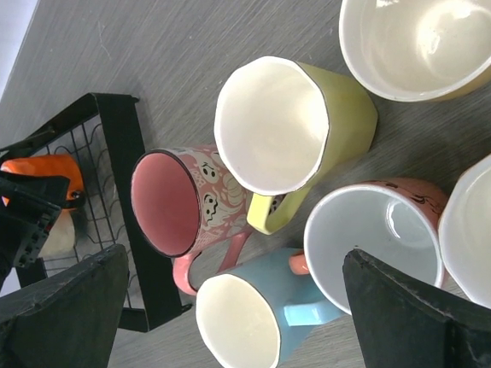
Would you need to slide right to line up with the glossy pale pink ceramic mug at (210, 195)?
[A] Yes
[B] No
B

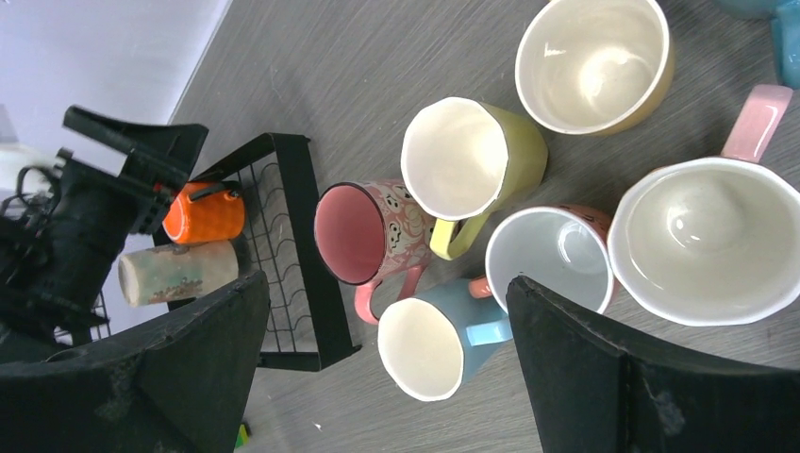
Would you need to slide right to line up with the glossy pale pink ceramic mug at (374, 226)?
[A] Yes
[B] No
B

